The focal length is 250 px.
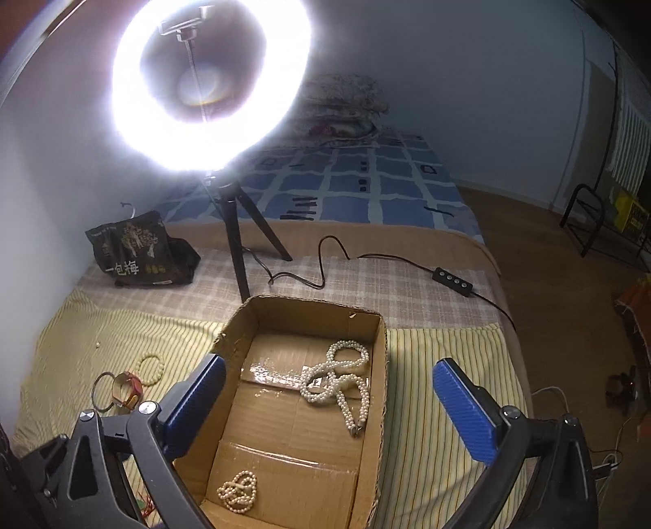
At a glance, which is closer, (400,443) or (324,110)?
(400,443)

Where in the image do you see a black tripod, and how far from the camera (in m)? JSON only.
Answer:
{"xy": [237, 246], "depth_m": 0.342}

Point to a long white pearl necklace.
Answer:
(340, 381)

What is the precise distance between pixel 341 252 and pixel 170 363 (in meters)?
0.33

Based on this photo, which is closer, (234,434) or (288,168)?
(234,434)

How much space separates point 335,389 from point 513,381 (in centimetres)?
23.3

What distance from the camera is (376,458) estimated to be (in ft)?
0.55

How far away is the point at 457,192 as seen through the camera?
0.65 meters

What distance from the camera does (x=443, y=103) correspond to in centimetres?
103.7

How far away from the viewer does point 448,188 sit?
66.4cm

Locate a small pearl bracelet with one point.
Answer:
(238, 495)

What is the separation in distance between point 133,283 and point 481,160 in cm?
178.3

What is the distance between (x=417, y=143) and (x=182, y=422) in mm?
1283

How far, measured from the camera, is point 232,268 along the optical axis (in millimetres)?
422

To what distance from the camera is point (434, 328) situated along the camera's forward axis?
31.7 centimetres

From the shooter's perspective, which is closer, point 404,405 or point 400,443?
point 400,443

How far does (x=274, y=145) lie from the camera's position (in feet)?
3.08

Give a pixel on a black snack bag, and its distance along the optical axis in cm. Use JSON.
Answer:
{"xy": [138, 254], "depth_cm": 35.8}

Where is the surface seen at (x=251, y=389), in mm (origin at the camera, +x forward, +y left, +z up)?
(266, 88, -125)

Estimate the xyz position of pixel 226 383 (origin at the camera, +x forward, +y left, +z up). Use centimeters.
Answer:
(25.1, 11.3, -11.4)

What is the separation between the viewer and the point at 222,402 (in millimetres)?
238

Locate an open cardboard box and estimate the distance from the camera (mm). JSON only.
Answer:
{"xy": [381, 366], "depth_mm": 239}
